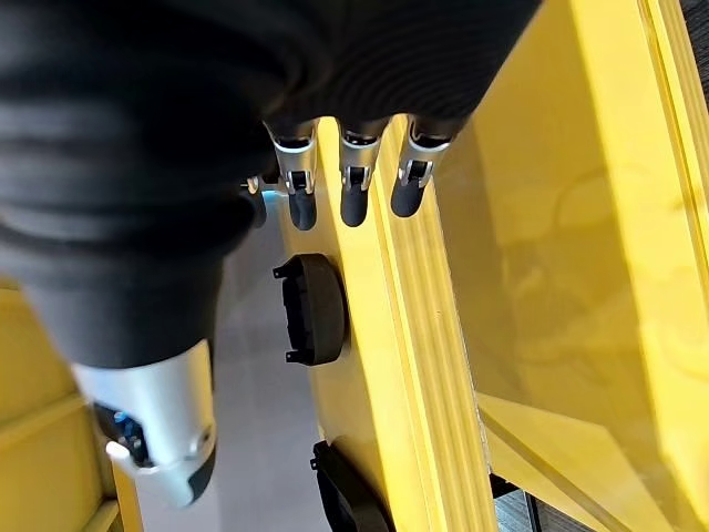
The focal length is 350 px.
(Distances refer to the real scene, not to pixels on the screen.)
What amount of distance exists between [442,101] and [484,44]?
1.5 cm

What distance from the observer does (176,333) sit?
6.4cm

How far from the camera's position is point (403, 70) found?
6.9 centimetres

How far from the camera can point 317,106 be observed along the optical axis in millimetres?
77

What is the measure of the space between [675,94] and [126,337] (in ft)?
1.830

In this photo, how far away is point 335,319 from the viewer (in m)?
0.414

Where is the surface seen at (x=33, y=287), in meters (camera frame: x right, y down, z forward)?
(-0.047, 0.001, 0.055)

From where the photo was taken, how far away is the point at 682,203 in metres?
0.382

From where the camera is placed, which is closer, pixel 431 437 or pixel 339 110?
pixel 339 110

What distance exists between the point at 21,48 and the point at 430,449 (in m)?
0.310

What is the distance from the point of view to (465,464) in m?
0.283

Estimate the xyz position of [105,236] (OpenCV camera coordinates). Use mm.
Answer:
(-34, -7, 52)

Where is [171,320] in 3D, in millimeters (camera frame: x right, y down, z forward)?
(-29, 7, 63)

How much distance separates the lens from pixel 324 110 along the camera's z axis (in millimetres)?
79

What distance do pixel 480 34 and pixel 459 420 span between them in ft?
0.923

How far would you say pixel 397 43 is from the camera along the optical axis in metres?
0.062

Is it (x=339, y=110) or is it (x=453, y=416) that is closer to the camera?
(x=339, y=110)

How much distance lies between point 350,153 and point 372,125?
0.025 meters

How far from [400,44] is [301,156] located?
0.291 ft

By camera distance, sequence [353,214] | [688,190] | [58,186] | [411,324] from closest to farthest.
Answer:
1. [58,186]
2. [353,214]
3. [411,324]
4. [688,190]

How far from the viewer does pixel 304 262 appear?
44.8 cm

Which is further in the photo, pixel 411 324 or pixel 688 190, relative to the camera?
pixel 688 190

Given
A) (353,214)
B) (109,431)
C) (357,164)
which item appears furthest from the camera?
(353,214)
